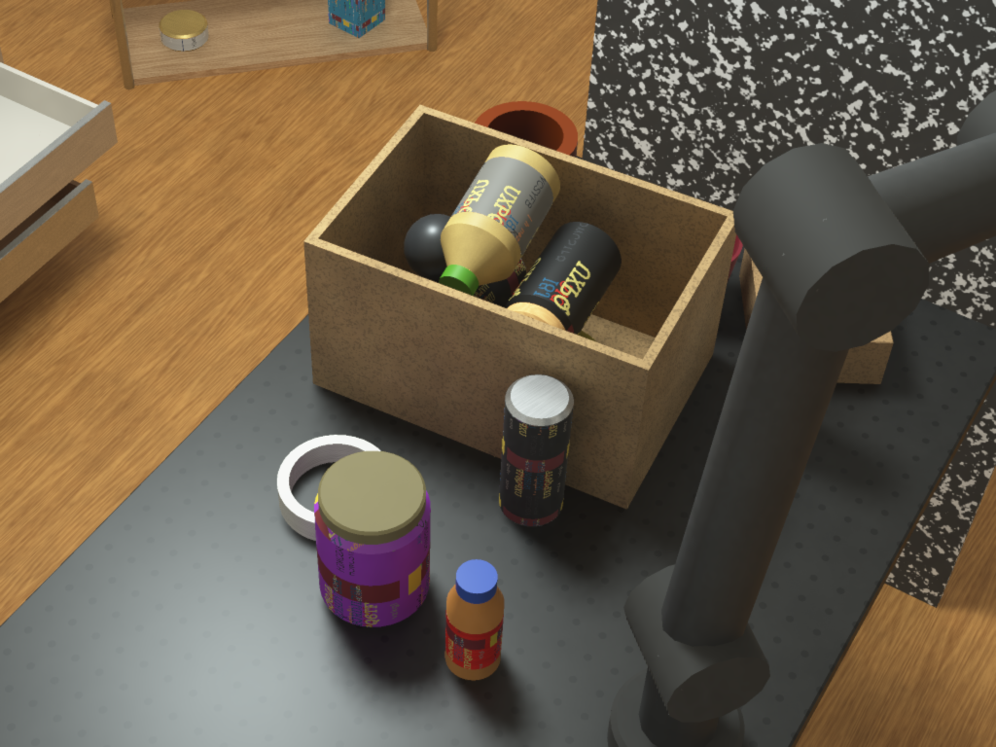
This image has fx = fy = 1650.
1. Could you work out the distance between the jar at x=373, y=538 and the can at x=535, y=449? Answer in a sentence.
The Euclidean distance from the jar at x=373, y=538 to the can at x=535, y=449 measures 16 centimeters.
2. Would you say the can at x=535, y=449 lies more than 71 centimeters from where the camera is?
yes
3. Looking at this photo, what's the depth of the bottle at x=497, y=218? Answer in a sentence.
The estimated depth of the bottle at x=497, y=218 from the camera is 133 centimeters.
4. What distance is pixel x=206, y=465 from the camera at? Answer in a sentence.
From where the picture was taken, pixel x=206, y=465 is about 138 centimeters away.
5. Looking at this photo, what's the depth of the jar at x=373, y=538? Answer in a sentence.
The range from the camera to the jar at x=373, y=538 is 119 centimeters.
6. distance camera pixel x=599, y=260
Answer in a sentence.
From the viewpoint of this photo, pixel x=599, y=260 is 137 centimeters away.
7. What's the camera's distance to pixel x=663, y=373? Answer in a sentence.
The image puts pixel x=663, y=373 at a depth of 130 centimeters.
